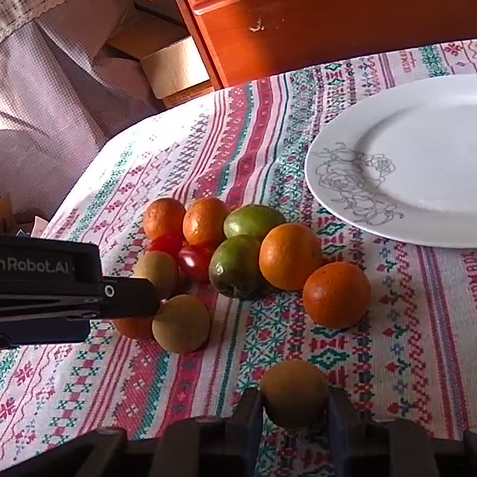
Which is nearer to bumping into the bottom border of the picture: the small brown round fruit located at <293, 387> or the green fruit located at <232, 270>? the small brown round fruit
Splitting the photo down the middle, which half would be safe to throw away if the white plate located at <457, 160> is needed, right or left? left
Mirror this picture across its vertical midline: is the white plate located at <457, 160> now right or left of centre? left
